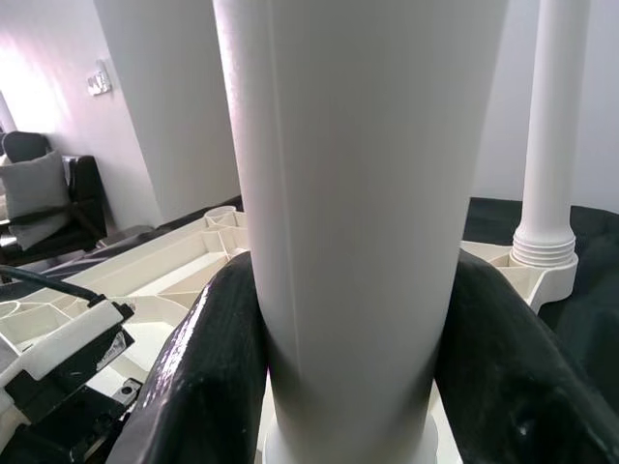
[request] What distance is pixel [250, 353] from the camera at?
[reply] 61 mm
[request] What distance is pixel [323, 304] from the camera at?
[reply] 60 mm
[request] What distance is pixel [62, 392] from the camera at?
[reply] 166 mm
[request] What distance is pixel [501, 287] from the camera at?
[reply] 65 mm
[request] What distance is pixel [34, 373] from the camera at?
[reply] 161 mm
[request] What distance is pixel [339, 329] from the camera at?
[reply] 61 mm
